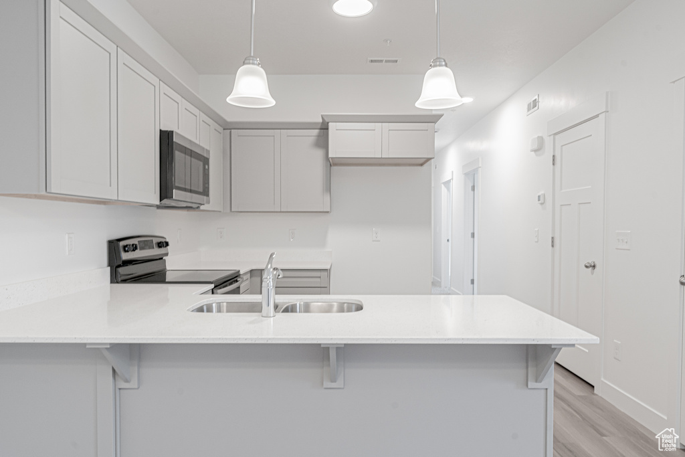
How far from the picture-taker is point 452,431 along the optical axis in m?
1.57

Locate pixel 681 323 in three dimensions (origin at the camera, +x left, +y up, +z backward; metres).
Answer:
(-1.92, -0.54, -2.26)

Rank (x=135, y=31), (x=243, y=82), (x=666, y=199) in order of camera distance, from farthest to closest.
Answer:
(x=135, y=31)
(x=666, y=199)
(x=243, y=82)

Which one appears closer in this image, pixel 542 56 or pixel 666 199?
pixel 666 199

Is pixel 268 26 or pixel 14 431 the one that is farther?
pixel 268 26

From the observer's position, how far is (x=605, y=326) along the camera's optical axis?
9.68ft

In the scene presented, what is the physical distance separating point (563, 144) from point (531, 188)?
71 centimetres

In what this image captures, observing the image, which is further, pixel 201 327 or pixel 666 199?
pixel 666 199

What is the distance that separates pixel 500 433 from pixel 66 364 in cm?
172

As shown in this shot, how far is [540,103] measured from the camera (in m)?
3.98

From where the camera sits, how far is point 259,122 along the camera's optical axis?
3.69m

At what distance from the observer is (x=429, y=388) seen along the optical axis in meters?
1.58

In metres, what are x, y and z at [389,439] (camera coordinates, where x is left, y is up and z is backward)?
(-0.19, -0.83, -1.57)

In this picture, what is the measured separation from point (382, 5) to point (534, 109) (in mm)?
2198

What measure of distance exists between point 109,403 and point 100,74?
1.46m

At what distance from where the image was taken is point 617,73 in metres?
2.84

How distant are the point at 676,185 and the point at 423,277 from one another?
7.03 feet

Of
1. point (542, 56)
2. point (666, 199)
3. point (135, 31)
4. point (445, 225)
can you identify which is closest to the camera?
point (666, 199)

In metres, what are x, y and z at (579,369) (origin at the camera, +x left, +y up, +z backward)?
(-1.98, -1.18, -3.34)

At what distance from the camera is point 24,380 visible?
5.08 ft

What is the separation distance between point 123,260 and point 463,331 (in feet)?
7.16

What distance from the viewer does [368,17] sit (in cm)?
288

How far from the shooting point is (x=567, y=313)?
348cm
